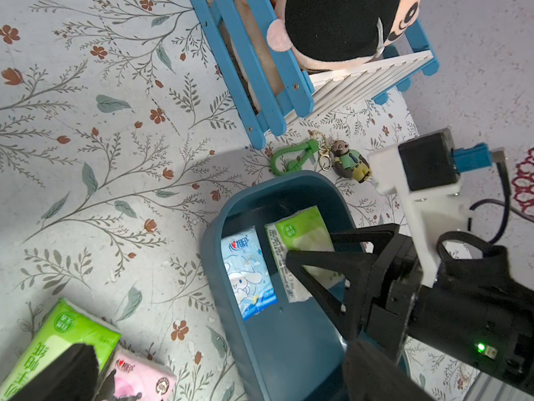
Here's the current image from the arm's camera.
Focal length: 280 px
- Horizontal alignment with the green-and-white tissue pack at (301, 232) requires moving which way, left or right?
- Right
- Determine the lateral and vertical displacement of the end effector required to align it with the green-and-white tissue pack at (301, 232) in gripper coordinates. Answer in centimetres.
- 7 cm to the right / 6 cm down
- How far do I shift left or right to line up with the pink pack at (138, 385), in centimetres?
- 7 cm to the left
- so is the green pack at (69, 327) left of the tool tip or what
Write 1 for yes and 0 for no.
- 1
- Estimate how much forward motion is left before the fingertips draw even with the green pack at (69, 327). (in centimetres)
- 8 cm
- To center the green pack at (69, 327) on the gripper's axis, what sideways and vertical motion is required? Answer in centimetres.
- 11 cm to the left / 8 cm down
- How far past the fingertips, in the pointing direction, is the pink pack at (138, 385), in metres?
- 0.07 m
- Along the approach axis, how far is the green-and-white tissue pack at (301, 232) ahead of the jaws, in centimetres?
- 17 cm
